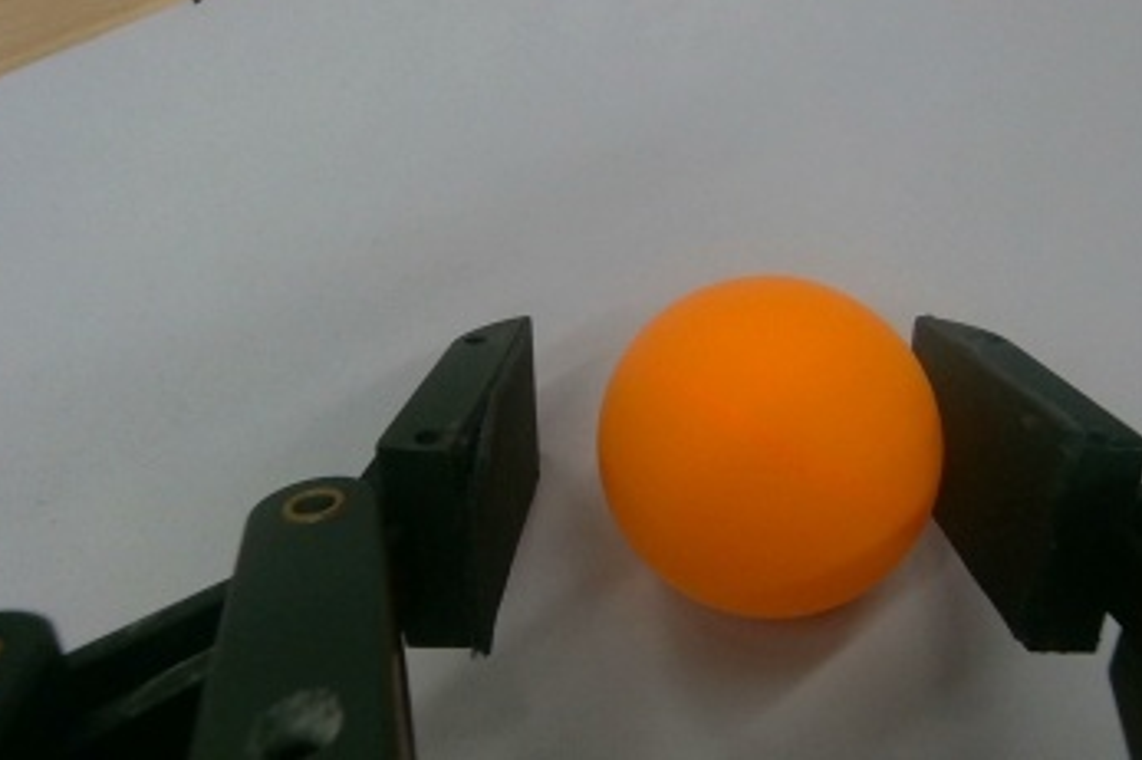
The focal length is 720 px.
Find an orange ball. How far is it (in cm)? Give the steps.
Position in the image: (771, 445)
Edges: (600, 447), (939, 447)
Size in pixels = 939 - 600 = 339 px
Actual size ≈ 3.7 cm
Depth = focal length × actual size / size in pixels = 720 × 3.7 / 339 = 7.9 cm
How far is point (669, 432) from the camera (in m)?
0.08
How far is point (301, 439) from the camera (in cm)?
11.0
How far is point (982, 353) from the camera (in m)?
0.08
